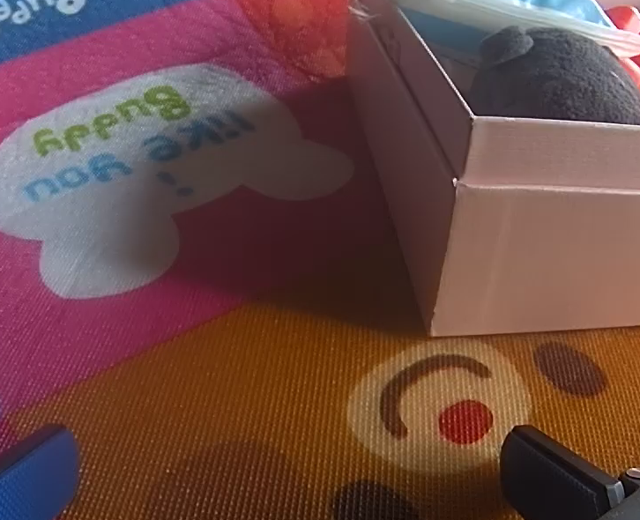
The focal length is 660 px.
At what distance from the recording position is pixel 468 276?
0.175m

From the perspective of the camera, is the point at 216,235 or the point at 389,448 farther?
the point at 216,235

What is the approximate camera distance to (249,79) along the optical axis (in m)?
0.324

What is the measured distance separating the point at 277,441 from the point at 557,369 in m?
0.084

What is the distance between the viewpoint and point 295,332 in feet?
0.631

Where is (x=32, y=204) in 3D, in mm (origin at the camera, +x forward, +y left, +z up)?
(244, 114, 22)

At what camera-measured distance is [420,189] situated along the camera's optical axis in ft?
0.647

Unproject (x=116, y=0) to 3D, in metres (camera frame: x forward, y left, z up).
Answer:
(0.323, 0.107, 0.140)

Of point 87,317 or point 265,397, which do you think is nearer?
point 265,397

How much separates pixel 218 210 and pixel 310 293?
0.058 m

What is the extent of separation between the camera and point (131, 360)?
18.2 cm

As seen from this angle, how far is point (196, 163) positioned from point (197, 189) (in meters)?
0.020

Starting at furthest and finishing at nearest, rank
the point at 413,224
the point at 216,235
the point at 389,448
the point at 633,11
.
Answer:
the point at 633,11
the point at 216,235
the point at 413,224
the point at 389,448

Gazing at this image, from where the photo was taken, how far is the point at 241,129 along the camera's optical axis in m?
0.296

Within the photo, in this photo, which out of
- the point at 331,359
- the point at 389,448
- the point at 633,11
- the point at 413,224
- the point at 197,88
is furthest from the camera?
the point at 197,88

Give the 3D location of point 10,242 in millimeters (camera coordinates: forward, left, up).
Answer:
(224, 113, 7)

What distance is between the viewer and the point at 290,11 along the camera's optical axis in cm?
35.1

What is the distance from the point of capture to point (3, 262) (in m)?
0.215

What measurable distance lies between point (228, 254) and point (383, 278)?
0.173 ft

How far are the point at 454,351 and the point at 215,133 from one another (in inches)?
6.22

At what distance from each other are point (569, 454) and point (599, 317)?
84mm

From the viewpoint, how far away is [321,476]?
0.504 feet
